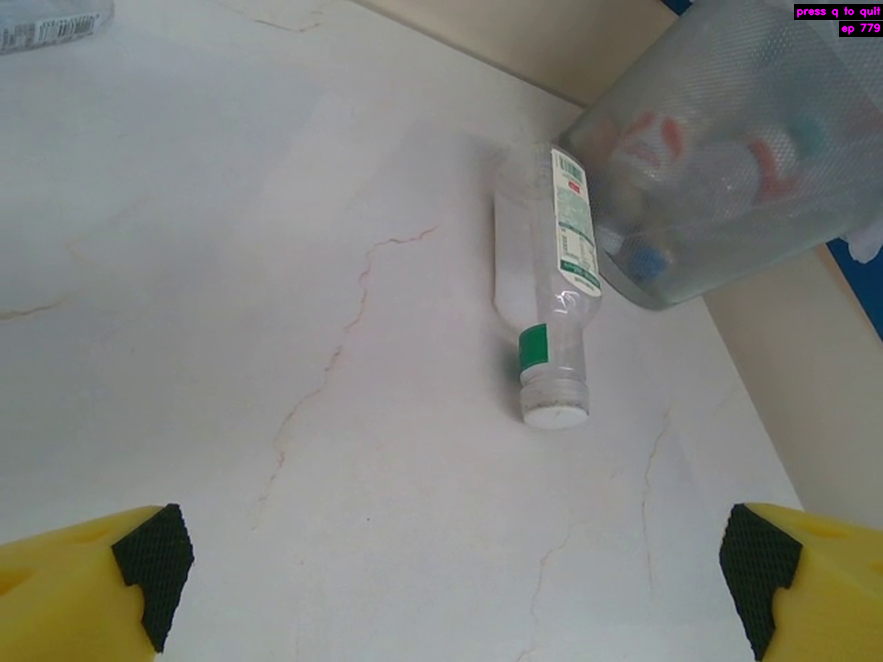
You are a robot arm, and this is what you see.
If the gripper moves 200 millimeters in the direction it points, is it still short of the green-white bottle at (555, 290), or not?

yes

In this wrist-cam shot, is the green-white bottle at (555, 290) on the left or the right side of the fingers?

right

